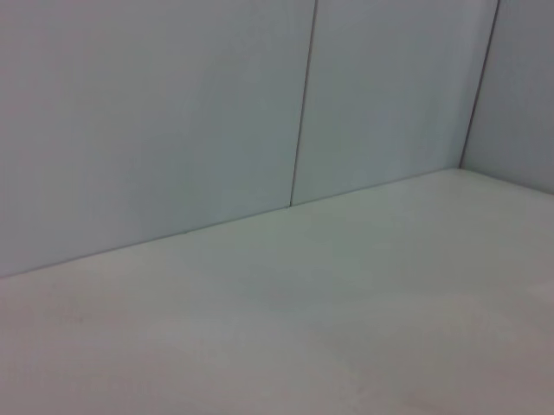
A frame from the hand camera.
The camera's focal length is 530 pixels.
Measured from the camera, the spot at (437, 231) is 55.8cm away.
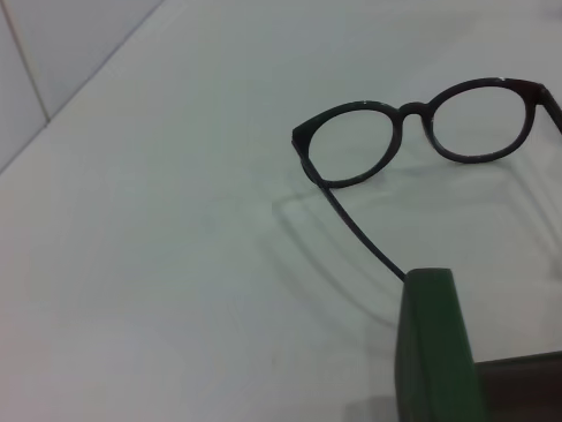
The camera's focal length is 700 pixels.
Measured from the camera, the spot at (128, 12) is 61.2cm away.
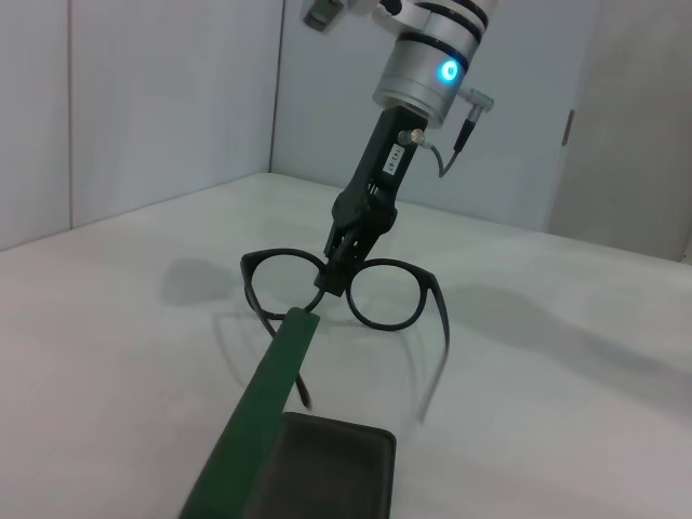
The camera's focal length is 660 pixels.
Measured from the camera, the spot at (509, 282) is 64.3cm away.
